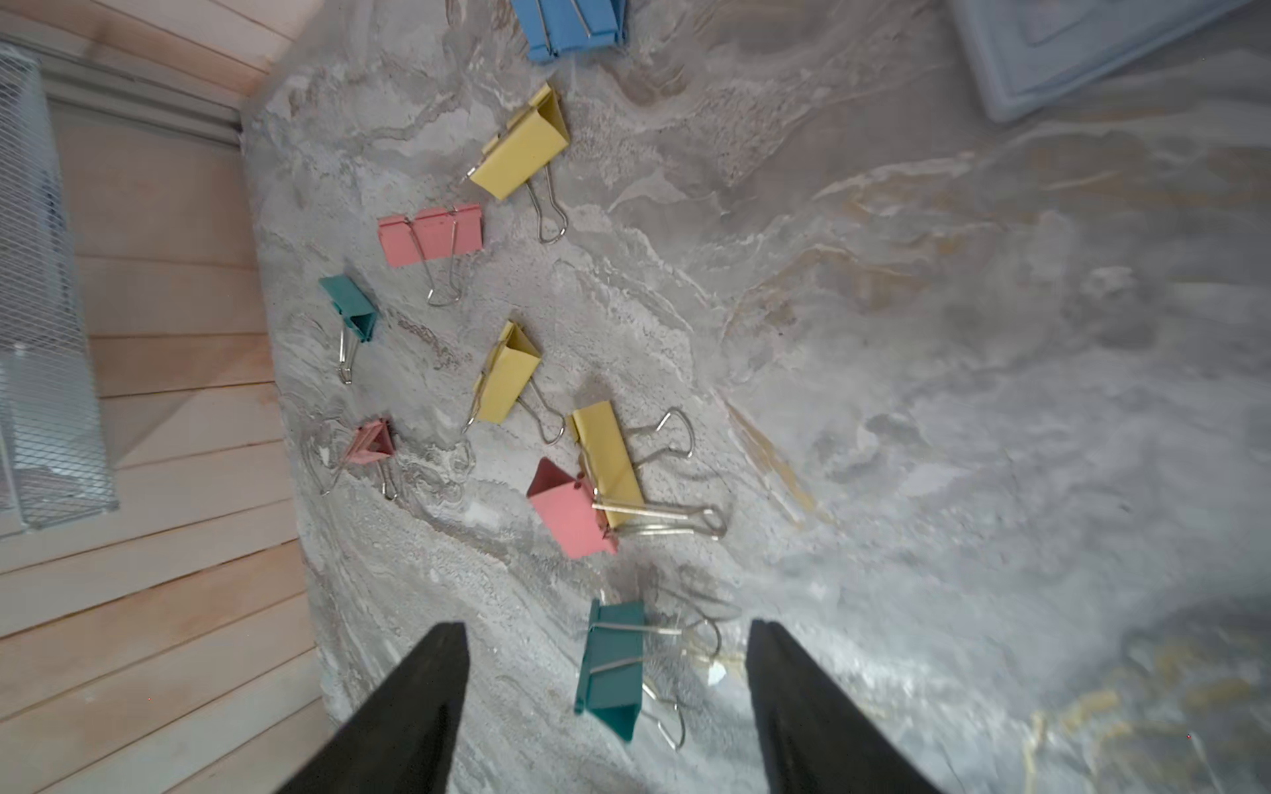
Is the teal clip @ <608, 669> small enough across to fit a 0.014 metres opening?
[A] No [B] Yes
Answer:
A
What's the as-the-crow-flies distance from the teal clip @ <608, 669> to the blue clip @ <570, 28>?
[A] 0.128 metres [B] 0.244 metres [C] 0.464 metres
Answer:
B
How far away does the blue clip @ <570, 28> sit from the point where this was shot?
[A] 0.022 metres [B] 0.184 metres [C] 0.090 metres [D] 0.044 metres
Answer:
B
